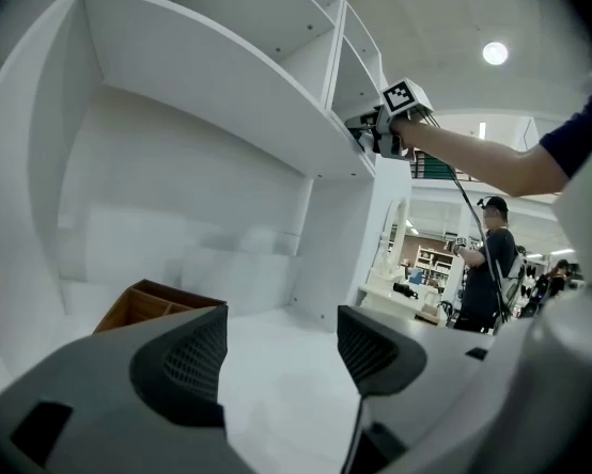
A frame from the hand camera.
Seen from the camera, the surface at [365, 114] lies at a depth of 29 cm.
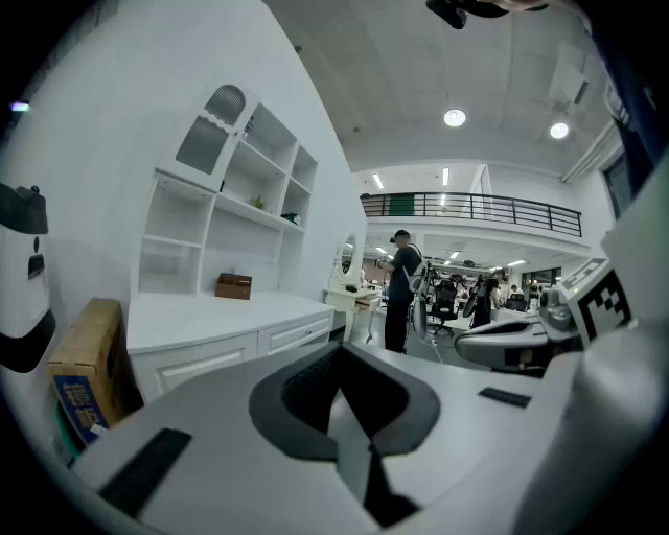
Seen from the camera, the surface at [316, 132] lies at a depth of 140 cm.
